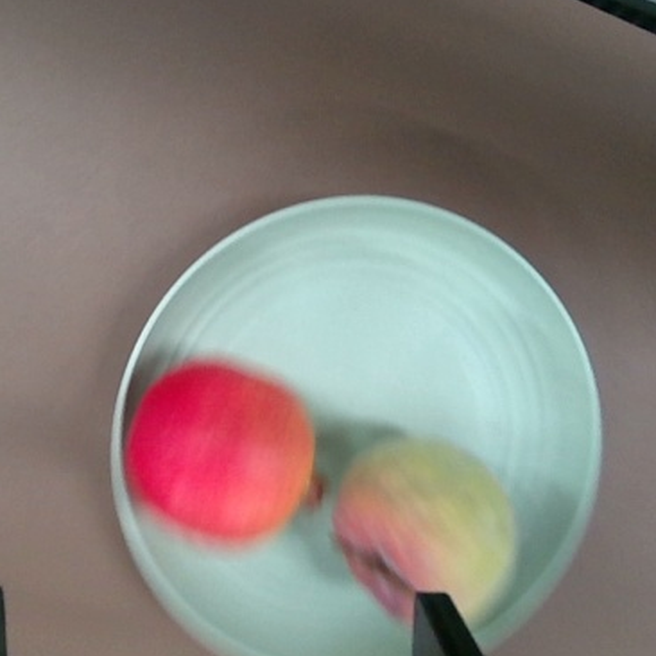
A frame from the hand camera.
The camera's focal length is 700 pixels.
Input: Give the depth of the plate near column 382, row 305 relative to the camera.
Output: 34cm
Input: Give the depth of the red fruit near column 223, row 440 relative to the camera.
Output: 27cm
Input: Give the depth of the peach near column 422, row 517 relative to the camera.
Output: 28cm
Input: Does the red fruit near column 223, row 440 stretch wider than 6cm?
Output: yep
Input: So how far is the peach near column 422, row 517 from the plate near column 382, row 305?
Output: 11cm
